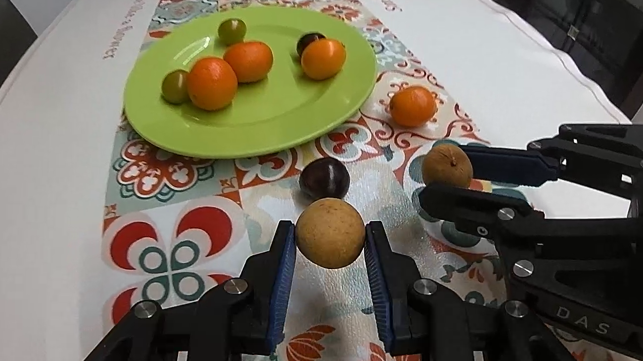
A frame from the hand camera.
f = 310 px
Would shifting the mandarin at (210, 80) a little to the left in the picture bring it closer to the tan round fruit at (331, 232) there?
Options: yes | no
no
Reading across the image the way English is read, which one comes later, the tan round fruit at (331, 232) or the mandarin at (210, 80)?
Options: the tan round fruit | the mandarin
the tan round fruit
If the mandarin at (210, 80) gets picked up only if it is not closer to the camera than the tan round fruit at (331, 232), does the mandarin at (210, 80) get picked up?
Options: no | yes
yes
